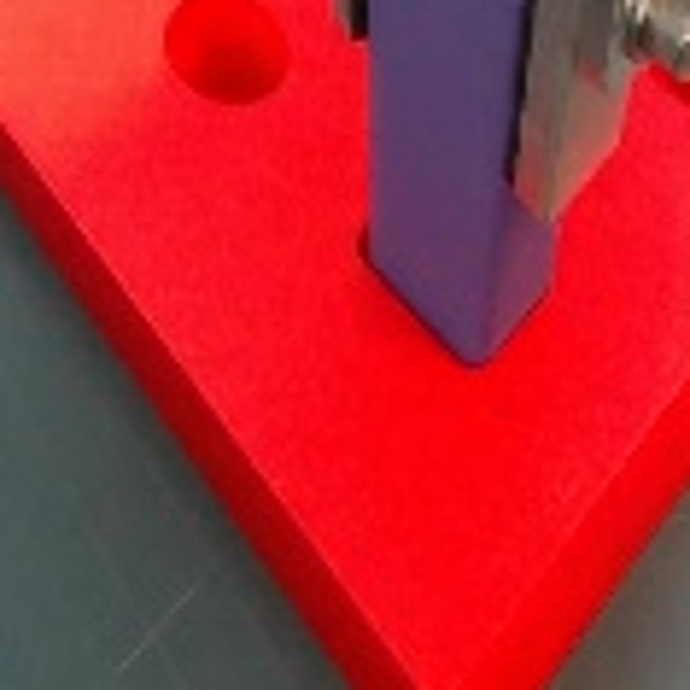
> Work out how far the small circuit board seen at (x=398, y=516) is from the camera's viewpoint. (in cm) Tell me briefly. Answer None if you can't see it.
None
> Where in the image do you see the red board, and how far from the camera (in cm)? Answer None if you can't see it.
(x=324, y=377), 17.5 cm
